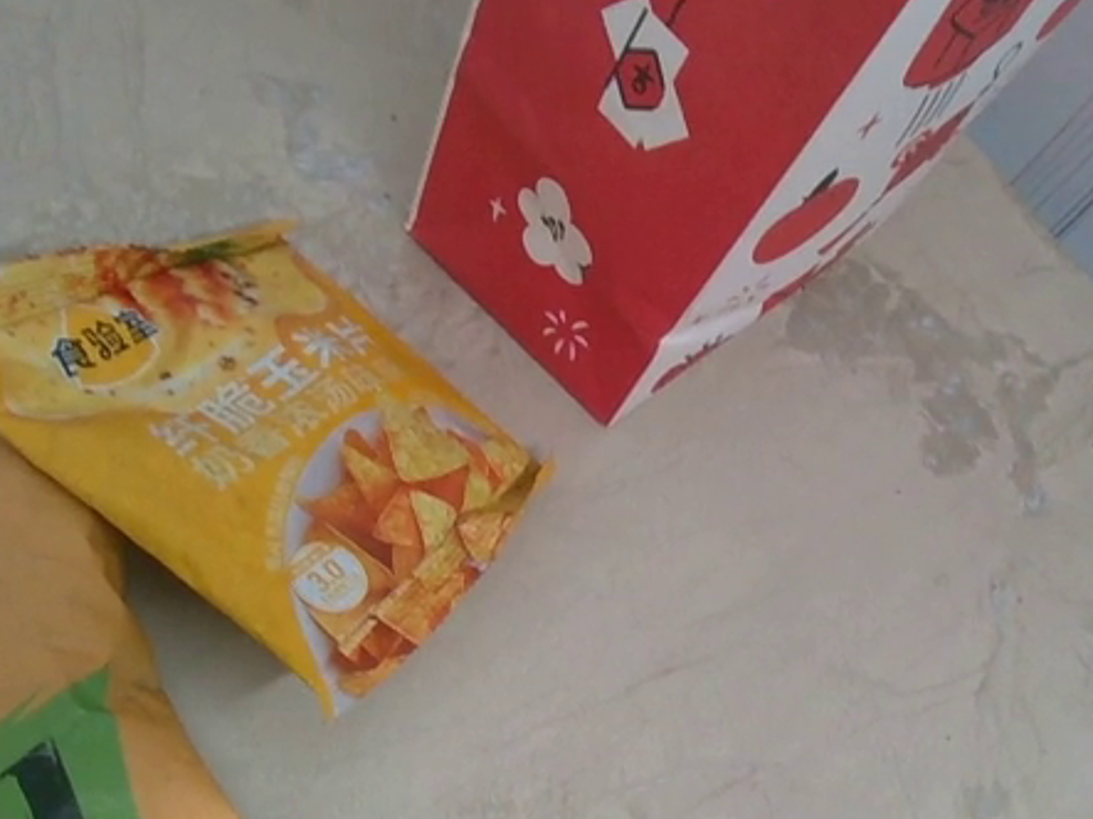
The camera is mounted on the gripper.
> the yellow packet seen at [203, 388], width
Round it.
The real width of the yellow packet seen at [203, 388] is roughly 0.14 m.
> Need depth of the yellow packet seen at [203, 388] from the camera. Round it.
The distance from the camera to the yellow packet seen at [203, 388] is 0.27 m.
